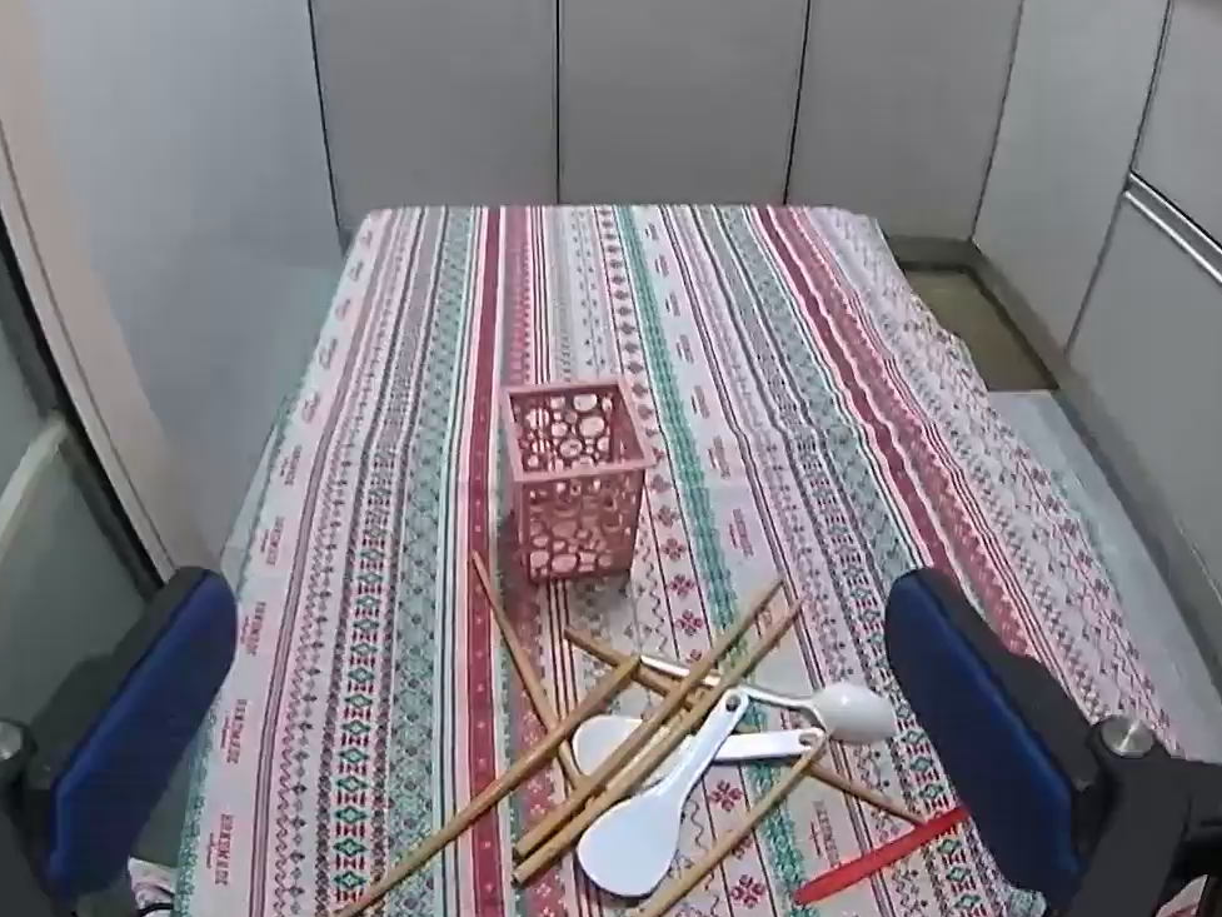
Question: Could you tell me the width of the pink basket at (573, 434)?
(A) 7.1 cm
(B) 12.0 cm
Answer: A

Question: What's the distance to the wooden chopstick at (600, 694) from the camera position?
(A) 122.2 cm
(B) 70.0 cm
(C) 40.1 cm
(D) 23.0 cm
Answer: C

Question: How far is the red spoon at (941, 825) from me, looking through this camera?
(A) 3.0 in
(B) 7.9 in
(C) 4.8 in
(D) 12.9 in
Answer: D

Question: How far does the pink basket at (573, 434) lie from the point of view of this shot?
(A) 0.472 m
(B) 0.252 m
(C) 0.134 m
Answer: A

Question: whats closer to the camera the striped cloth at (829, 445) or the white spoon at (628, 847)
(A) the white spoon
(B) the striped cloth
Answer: A

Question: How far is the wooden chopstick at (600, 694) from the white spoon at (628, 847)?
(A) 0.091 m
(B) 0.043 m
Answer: A

